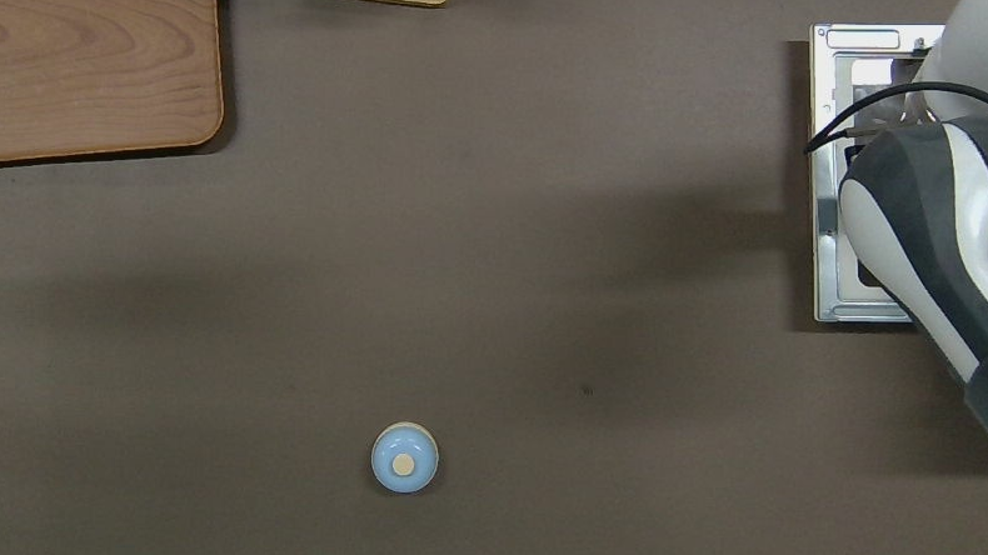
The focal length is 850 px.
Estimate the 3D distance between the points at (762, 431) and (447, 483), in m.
0.314
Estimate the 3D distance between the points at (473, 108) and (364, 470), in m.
0.373
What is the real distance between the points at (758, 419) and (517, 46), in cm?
44.2
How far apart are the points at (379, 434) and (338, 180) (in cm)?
25.2
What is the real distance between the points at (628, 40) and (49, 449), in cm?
69.8
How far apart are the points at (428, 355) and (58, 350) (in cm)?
36.3
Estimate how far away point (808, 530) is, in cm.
82.1
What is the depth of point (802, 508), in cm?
82.7
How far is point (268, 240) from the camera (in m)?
0.846
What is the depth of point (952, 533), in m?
0.821
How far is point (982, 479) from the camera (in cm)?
83.4
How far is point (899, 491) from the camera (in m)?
0.829
